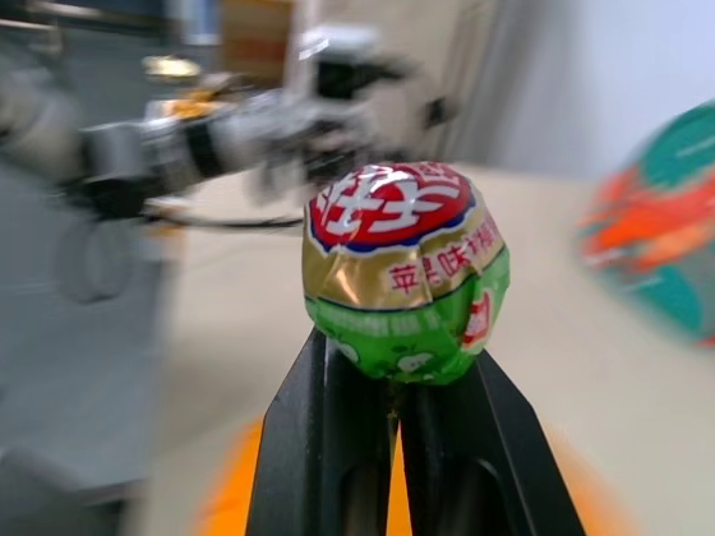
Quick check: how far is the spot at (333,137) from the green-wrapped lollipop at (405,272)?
About 12.6 inches
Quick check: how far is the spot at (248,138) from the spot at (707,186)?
About 21.5 inches
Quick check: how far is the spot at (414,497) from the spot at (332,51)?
About 12.8 inches
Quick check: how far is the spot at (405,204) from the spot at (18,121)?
About 13.4 inches
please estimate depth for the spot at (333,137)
About 14.4 inches
